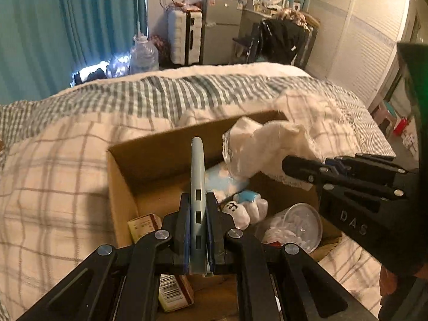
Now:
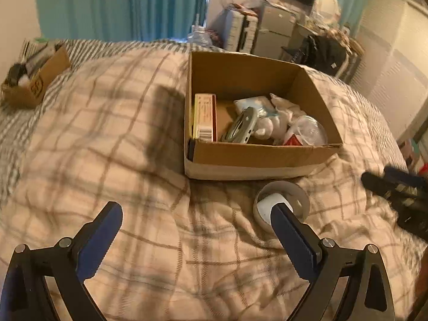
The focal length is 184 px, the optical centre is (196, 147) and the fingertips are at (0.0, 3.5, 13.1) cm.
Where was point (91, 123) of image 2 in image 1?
[38, 269]
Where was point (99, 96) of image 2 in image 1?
[31, 226]
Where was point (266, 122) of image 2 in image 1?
[239, 215]
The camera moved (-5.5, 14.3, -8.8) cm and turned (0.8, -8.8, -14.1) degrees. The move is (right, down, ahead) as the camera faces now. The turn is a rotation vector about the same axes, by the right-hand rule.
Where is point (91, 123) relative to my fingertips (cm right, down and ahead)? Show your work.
Same point in image 1: (38, 269)
Lens distortion: too large to triangulate
Depth ≈ 24.3 cm
Right of the camera ≈ -15.8 cm
Down from the camera ≈ -3.7 cm
Offset = (right, down, depth) - fingertips = (-15.8, -3.7, 24.3) - (0.0, 3.5, 13.1) = (-15.8, -7.2, 11.2) cm
Is that point where the fingertips would close? no
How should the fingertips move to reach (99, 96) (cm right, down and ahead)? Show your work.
Same point in image 1: (31, 226)
Lens distortion: too large to triangulate
Depth ≈ 27.5 cm
Right of the camera ≈ -16.6 cm
Down from the camera ≈ -8.7 cm
Offset = (right, down, depth) - fingertips = (-16.6, -8.7, 27.5) - (0.0, 3.5, 13.1) = (-16.6, -12.2, 14.4) cm
Is that point where the fingertips would close? no
